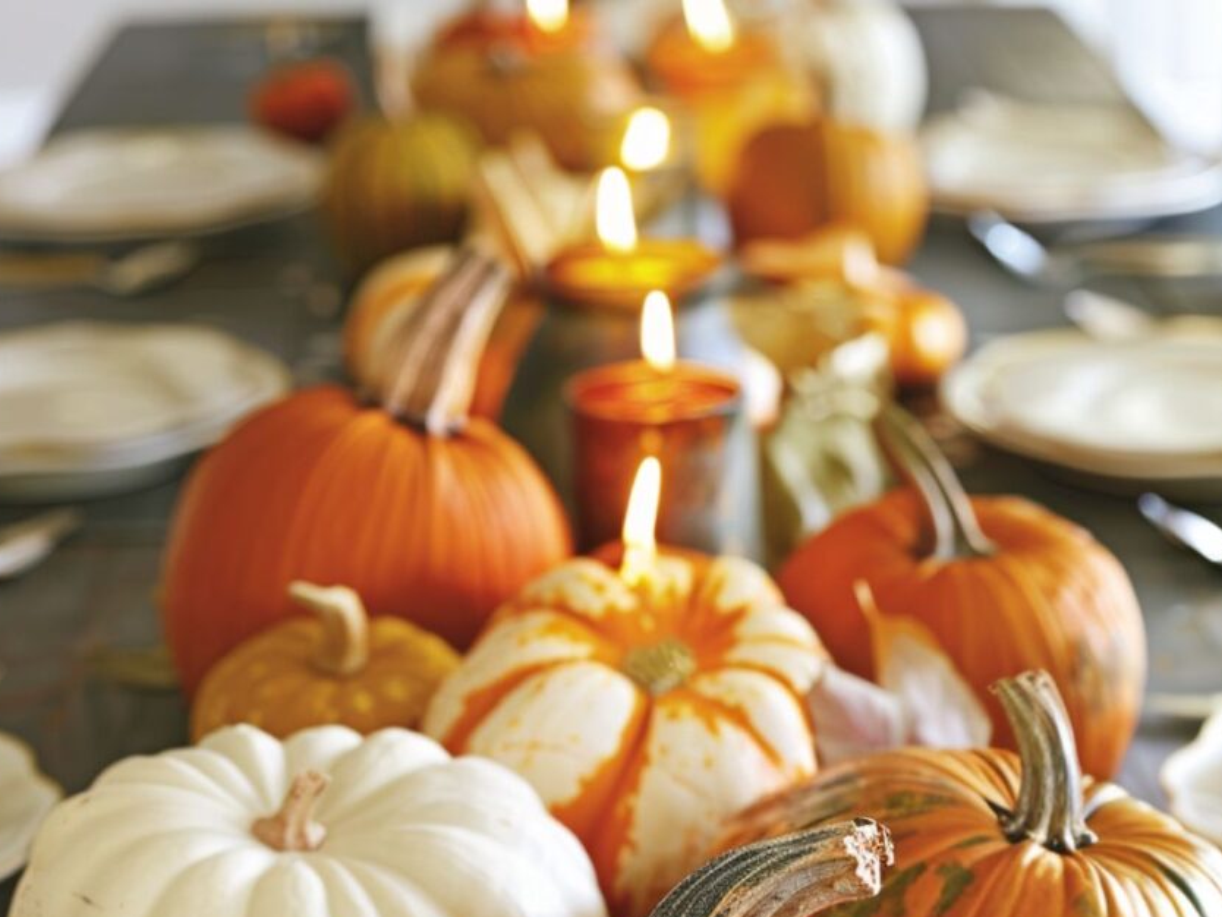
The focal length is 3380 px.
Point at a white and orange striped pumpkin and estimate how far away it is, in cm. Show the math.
Location: (642, 706)
Endpoints: (425, 731), (816, 683)
Apparent size = √((816 − 425)² + (731 − 683)²) = 394 px
Actual size ≈ 16.5 cm
Distance = focal length × actual size / apparent size = 3380 × 16.5 / 394 = 141.5 cm
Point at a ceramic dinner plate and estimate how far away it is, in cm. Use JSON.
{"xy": [147, 185], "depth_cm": 245.6}
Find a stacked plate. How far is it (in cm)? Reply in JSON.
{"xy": [1067, 166], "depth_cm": 240.6}
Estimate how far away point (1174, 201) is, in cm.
231.7
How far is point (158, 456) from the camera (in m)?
1.901
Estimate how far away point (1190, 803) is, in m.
1.491
